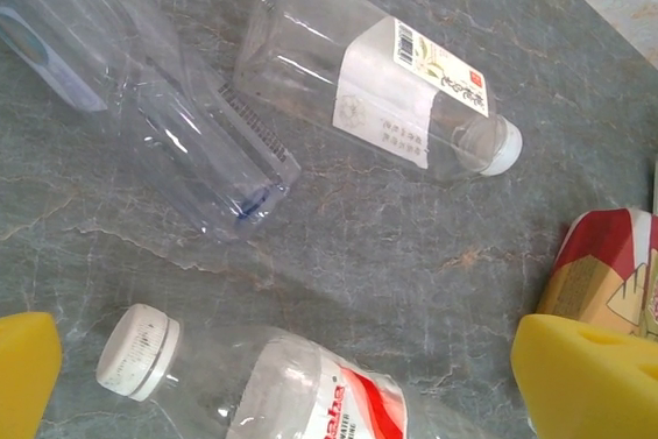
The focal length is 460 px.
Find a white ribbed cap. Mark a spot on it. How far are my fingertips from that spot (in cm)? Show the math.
Where the fingertips would meet: at (285, 335), depth ≈ 9.4 cm
White ribbed cap: at (136, 358), depth ≈ 16.0 cm
Ahead = object depth − fingertip depth = 16.0 − 9.4 = 6.6 cm
Right of the fingertips ≈ -5.1 cm
Down from the fingertips ≈ 3.3 cm
Total distance = √(ahead² + right² + down²) = √(6.6² + (-5.1)² + 3.3²) = 9.0 cm
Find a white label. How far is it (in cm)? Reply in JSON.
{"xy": [423, 57], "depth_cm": 26.1}
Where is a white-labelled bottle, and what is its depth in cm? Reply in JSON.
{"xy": [232, 386], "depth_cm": 16.8}
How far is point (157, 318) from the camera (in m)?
0.17
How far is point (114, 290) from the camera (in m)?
0.20
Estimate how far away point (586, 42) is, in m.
0.47
